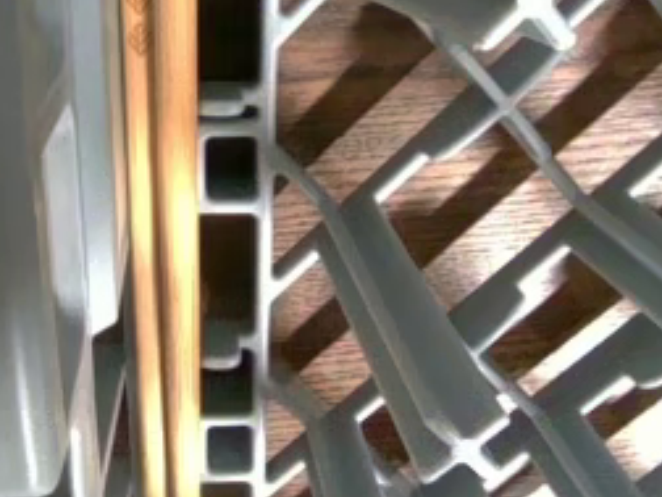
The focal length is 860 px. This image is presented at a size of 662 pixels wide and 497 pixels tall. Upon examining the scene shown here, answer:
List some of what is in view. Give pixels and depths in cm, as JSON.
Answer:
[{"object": "dishwasher rack", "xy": [6, 195], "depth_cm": 7.9}, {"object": "chopsticks", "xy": [158, 195], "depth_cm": 15.8}]

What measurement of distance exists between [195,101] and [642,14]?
0.10 metres

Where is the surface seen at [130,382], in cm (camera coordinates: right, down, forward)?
(-4.3, 2.8, 17.6)

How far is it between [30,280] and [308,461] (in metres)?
0.12

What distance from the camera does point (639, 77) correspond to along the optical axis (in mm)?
194

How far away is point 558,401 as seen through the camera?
0.21 meters

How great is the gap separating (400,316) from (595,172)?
0.09 meters

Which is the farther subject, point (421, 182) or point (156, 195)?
point (421, 182)

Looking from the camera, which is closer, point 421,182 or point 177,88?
point 177,88

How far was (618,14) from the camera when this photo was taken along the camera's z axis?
0.19m

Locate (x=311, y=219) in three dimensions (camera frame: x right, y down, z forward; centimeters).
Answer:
(-0.5, -0.6, 19.4)

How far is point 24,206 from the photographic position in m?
0.08

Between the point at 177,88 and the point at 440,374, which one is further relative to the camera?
the point at 177,88

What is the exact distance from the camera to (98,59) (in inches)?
4.87

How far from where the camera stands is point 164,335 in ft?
0.56

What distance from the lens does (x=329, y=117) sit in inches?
7.29

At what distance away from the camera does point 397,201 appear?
7.70 inches

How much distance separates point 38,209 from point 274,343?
4.94 inches
